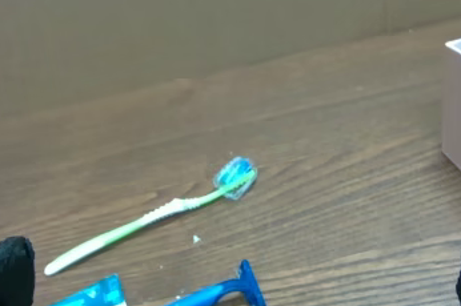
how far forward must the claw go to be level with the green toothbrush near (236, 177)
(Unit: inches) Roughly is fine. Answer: 10 inches
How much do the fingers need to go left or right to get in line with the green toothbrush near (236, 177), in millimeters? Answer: Left 13 millimeters
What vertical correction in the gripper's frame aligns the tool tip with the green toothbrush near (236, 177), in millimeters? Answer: Down 154 millimeters
